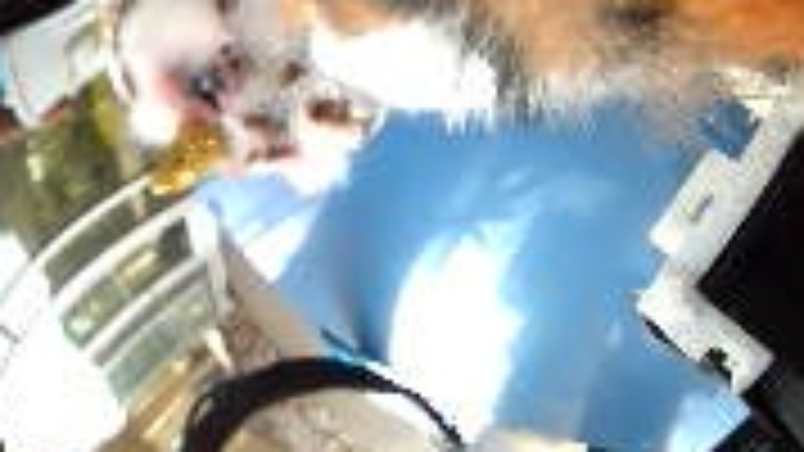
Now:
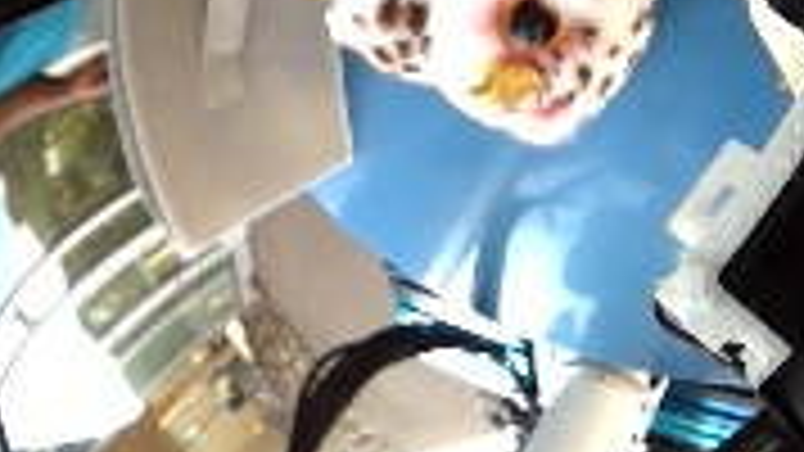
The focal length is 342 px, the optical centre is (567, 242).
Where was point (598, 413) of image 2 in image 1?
out of view
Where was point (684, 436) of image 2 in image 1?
out of view
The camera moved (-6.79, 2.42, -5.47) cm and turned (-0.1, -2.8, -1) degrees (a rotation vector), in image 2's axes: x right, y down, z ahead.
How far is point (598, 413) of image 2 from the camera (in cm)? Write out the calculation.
Match in image 1: out of view, so can't triangulate
Depth by eye ≈ 30.1 cm
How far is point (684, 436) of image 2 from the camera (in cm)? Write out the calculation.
Match in image 1: out of view, so can't triangulate
Depth by eye ≈ 36.8 cm
